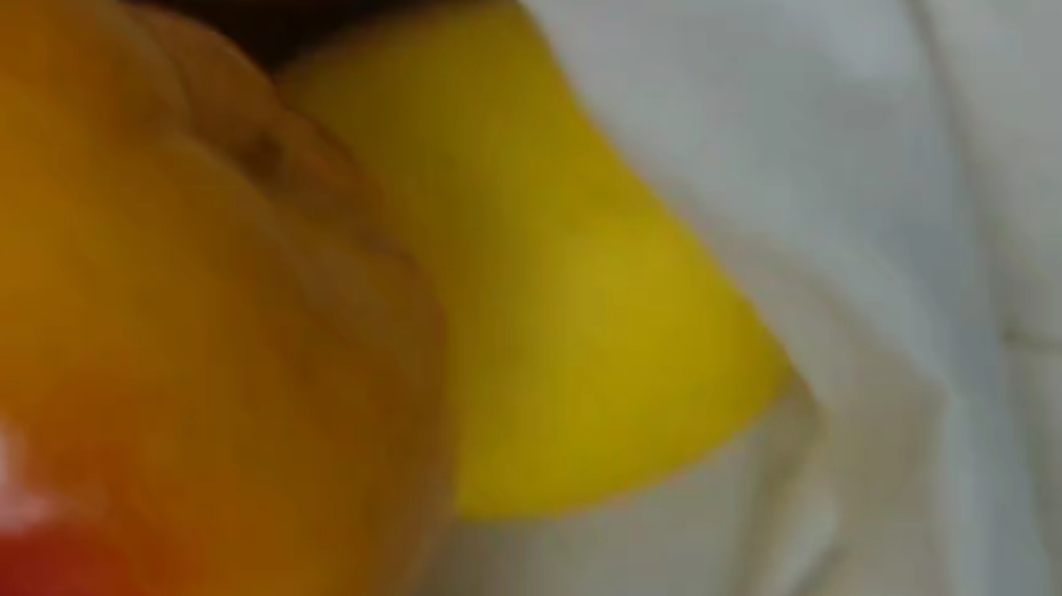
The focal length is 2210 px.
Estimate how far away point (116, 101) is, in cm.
19.7
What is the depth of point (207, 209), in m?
0.198
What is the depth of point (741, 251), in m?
0.230
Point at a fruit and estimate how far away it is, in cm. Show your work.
Pixel: (619, 364)
Edge pixels: (443, 3), (645, 485)
Span in pixels = √((645 - 443)² + (485 - 3)²) = 523 px
Actual span ≈ 6.2 cm
Distance from the camera = focal length · actual span / span in pixels = 2210 · 6.2 / 523 = 26.2 cm
